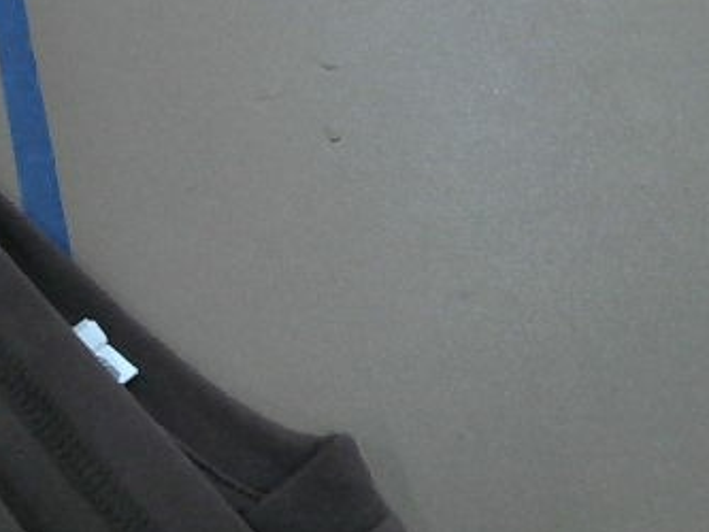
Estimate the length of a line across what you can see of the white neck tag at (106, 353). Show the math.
Real size ≈ 1.9 cm
Endpoints: (80, 322), (131, 382)
Apparent size = sqrt((131 - 80)^2 + (382 - 322)^2) = 79 px
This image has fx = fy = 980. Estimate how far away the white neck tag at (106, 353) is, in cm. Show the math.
Distance from the camera = focal length * real size / apparent size = 980 * 1.9 / 79 = 23.6 cm
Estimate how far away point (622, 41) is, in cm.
24.1
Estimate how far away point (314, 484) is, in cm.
20.5
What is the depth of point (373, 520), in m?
0.202
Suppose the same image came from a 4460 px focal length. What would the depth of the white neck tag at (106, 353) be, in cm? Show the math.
Distance from the camera = focal length * real size / apparent size = 4460 * 1.9 / 79 = 107.3 cm
